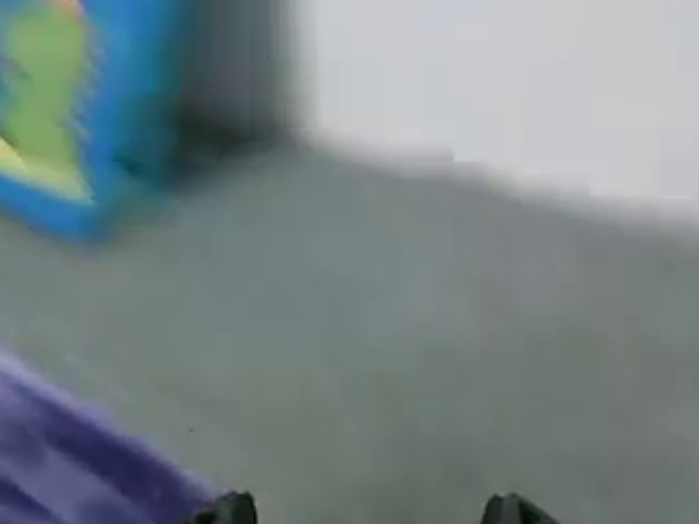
- which farther the spot at pixel (173, 28) or the spot at pixel (45, 363): spot at pixel (173, 28)
- straight-line distance the spot at pixel (173, 28) to the spot at pixel (139, 75) (inches): 1.2
- farther from lens, the spot at pixel (265, 305) or the spot at pixel (346, 37): spot at pixel (346, 37)
- the spot at pixel (107, 222) ↔ the spot at pixel (45, 363) distance (inches): 4.4
- distance between the spot at pixel (175, 7) and the spot at pixel (346, 37) (inches): 3.7
